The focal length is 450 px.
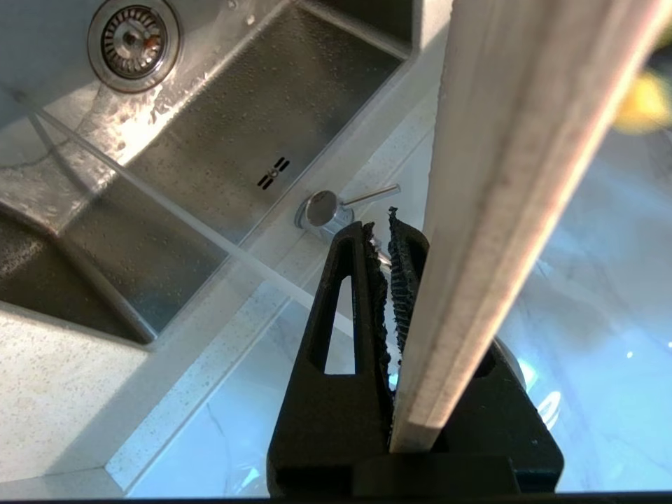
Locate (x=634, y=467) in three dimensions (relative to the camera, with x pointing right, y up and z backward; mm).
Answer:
(336, -243, -500)

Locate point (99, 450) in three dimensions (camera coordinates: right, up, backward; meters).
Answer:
(-0.273, -0.229, -0.518)

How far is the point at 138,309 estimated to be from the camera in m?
0.53

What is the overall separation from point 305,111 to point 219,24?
0.503 ft

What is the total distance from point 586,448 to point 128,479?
21.37 inches

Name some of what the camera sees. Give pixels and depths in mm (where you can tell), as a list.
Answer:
- faucet lever (338, 207): 528 mm
- steel sink (239, 141): 587 mm
- board (520, 173)

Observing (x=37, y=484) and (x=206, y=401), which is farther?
(x=206, y=401)

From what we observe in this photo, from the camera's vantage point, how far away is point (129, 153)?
1.894ft

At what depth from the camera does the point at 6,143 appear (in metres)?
0.45

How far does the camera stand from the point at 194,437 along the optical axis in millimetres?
561

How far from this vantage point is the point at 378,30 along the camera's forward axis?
1.998 ft

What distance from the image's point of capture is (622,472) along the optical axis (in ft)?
1.64

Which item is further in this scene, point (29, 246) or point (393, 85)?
point (393, 85)

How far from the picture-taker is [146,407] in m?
0.55

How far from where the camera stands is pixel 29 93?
1.457ft

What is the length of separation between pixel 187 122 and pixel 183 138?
0.078 feet

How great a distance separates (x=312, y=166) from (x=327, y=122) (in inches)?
2.63
